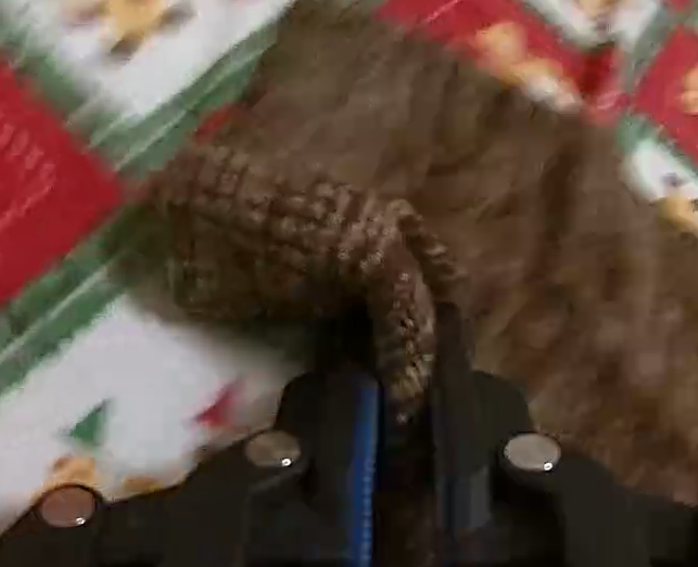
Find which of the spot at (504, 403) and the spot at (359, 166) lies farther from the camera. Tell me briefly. The spot at (359, 166) lies farther out.
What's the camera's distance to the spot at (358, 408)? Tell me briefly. It's roughly 0.091 meters from the lens.
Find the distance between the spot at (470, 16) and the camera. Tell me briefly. I'd say 0.190 meters.
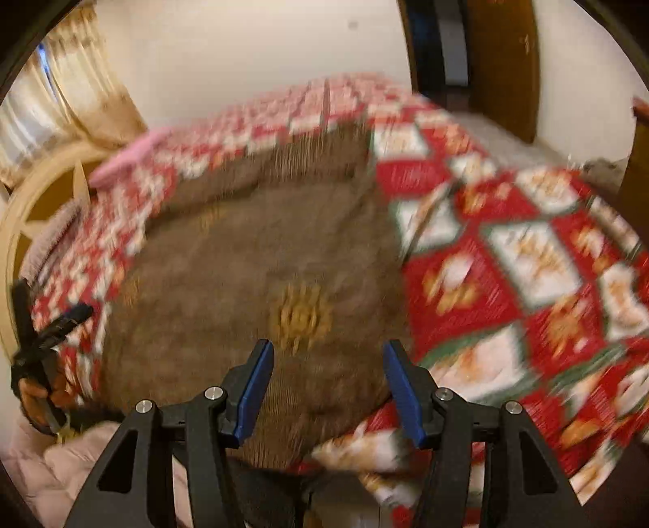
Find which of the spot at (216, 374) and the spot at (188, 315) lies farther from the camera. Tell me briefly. The spot at (188, 315) lies farther out.
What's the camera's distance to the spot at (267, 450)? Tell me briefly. It's roughly 0.144 meters from the lens.
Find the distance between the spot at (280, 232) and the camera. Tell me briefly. I'd say 0.264 meters.
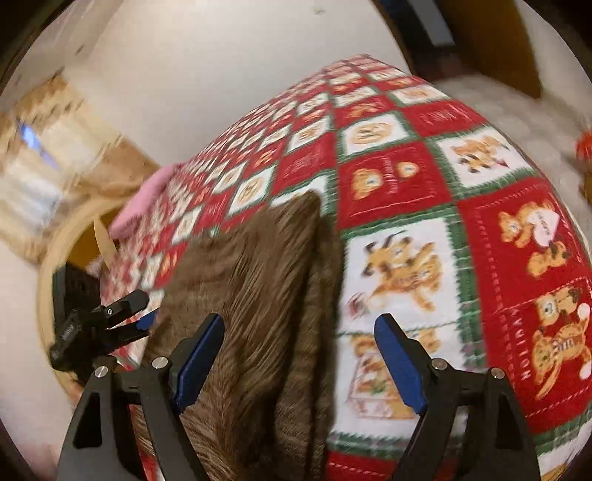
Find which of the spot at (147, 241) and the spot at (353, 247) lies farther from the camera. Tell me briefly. The spot at (147, 241) lies farther out.
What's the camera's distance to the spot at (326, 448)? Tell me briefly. It's roughly 0.087 meters from the lens.
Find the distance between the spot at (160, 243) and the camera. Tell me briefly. I'd say 0.474 meters.
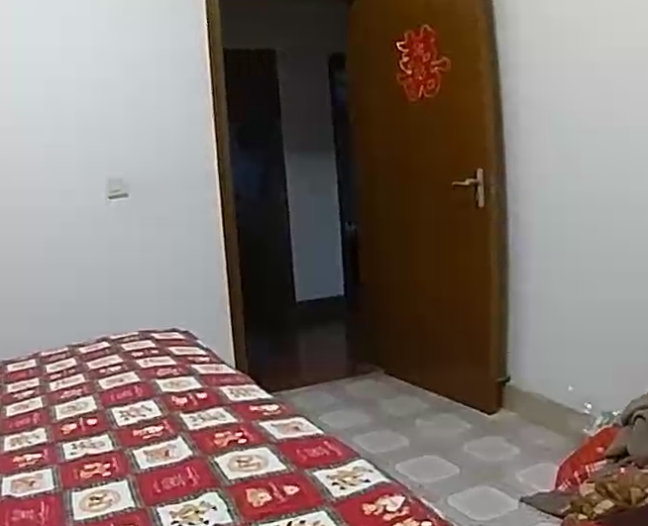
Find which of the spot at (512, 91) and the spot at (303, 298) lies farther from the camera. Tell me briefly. The spot at (303, 298) lies farther out.
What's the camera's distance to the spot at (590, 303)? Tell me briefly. It's roughly 2.033 meters from the lens.
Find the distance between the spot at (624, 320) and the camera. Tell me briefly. I'd say 1.887 meters.
